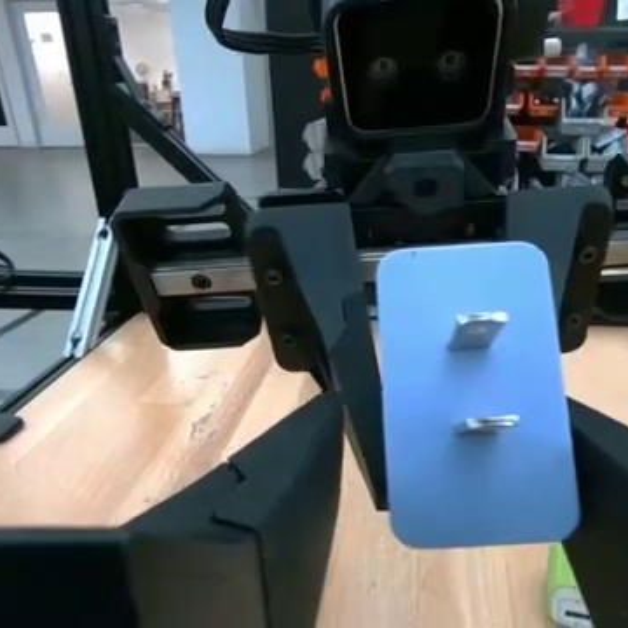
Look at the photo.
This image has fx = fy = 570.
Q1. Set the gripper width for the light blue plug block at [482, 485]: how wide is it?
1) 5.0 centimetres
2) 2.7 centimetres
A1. 2)

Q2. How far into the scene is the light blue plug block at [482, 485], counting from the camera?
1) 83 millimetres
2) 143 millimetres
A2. 1)

